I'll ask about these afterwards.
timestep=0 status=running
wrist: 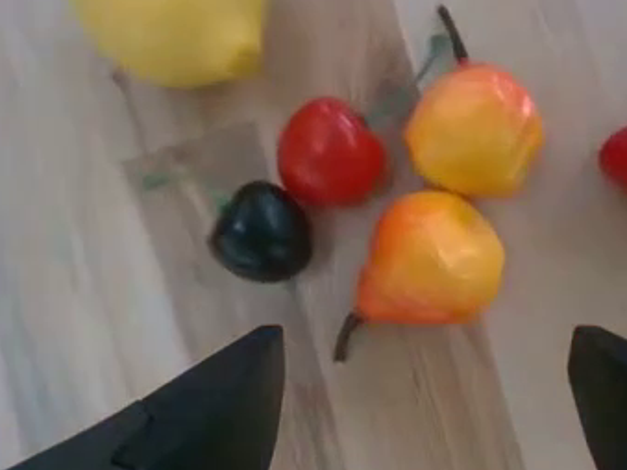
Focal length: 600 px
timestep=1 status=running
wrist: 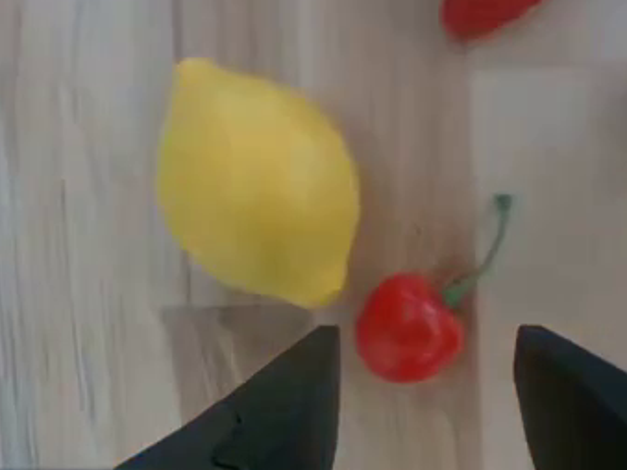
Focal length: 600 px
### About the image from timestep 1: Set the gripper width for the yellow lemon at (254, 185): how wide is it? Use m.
I'd put it at 0.043 m.

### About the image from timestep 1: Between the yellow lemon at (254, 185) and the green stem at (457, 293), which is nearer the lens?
The yellow lemon, by the look of it.

